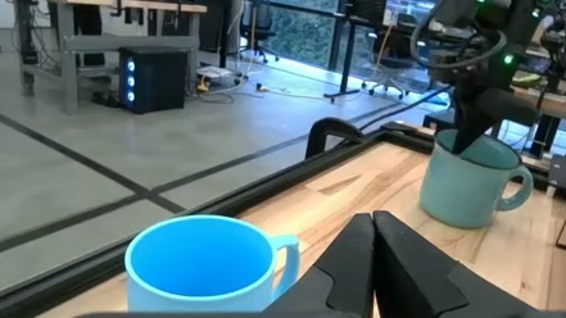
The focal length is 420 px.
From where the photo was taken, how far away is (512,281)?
0.42 m

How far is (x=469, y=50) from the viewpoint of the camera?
19.21 inches

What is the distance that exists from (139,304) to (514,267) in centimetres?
40.1

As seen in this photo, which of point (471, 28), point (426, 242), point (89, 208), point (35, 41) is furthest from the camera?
point (35, 41)

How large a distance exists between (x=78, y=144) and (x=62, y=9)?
1050 mm

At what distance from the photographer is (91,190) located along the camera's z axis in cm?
224.5

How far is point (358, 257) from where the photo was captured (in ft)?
0.25

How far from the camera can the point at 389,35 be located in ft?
14.12

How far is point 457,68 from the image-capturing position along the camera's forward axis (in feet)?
1.57

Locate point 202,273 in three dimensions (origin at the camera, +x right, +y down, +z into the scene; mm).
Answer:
(-56, 81, 301)

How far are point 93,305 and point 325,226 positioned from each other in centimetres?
24.9

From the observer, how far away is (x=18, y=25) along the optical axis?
342.9cm

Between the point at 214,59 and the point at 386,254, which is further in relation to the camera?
the point at 214,59

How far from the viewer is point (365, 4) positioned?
4122 mm

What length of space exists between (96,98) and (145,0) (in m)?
0.95

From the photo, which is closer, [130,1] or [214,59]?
[130,1]

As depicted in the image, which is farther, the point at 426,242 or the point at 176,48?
the point at 176,48

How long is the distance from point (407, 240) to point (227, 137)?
3.15 m

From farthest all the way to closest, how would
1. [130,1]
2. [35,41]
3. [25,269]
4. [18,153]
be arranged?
[35,41] → [130,1] → [18,153] → [25,269]

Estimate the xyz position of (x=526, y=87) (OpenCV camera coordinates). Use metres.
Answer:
(1.160, -0.340, 1.849)

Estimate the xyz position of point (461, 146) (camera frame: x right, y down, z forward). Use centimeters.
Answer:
(24.3, -1.7, 54.1)

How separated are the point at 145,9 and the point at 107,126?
3.621 feet

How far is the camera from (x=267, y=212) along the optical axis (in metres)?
0.51
